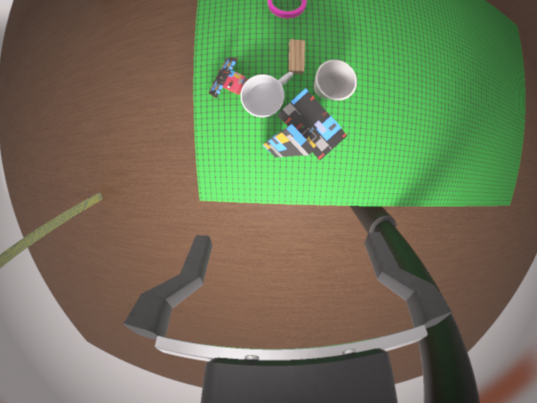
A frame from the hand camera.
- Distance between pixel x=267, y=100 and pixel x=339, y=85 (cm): 17.3
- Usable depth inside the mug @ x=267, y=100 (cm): 6.9
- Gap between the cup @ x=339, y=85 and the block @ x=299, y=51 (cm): 3.0
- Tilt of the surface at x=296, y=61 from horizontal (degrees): 0
